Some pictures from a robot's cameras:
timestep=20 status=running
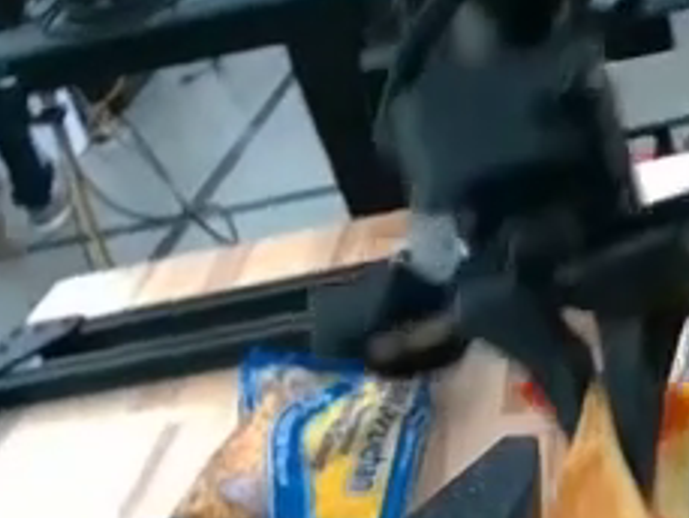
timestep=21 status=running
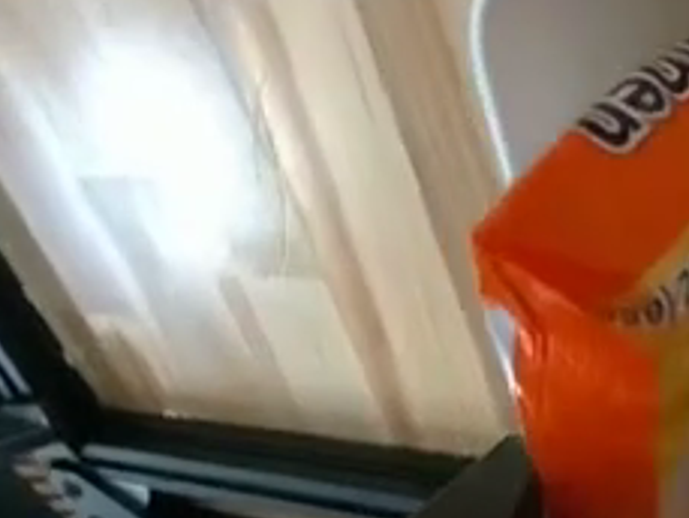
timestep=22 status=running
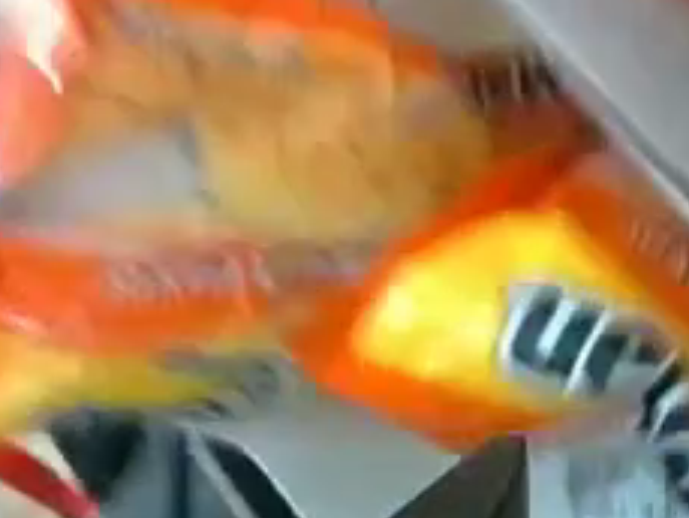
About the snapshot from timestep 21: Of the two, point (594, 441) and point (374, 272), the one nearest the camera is point (594, 441).
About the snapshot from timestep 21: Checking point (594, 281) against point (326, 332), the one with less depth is point (594, 281).
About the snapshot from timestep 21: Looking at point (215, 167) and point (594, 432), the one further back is point (215, 167).
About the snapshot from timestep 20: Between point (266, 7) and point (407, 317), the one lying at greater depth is point (266, 7).
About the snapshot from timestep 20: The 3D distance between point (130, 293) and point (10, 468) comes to 18 centimetres.
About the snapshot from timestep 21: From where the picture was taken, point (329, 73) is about 25 centimetres away.
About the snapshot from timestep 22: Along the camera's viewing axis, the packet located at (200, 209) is 17 centimetres out.
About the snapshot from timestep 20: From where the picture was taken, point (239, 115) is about 398 centimetres away.
